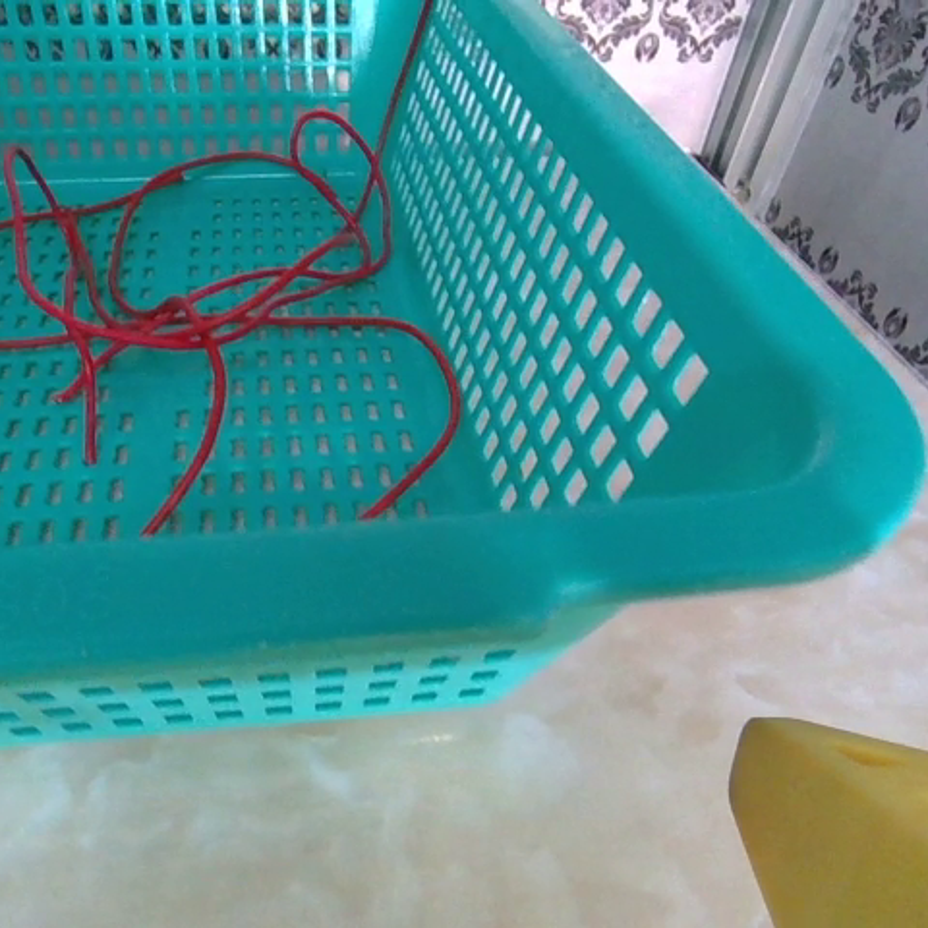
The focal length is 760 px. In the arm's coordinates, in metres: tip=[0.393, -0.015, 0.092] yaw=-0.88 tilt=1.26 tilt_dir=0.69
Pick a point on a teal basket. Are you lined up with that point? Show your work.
Teal basket: pixel (679, 430)
Going straight down, the gripper lands at: (361, 759)
Offset right in the picture ≈ 0.059 m
Offset up in the picture ≈ 0.063 m
Picture right, in the arm's axes = (cos(yaw), sin(yaw)) = (cos(-0.88), sin(-0.88)) = (0.637, -0.771)
Picture up, in the arm's axes = (-sin(yaw), cos(yaw)) = (0.771, 0.637)
Move = offset right * picture right + offset up * picture up = 0.059 * (0.637, -0.771) + 0.063 * (0.771, 0.637) = (0.086, -0.005) m
Target = tip + move = (0.393, -0.015) + (0.086, -0.005) = (0.479, -0.020) m
Length of the move = sqrt(0.086^2 + (-0.005)^2) = 0.086 m
Lined up (within 0.02 m)? 0.086 >= 0.02, so no
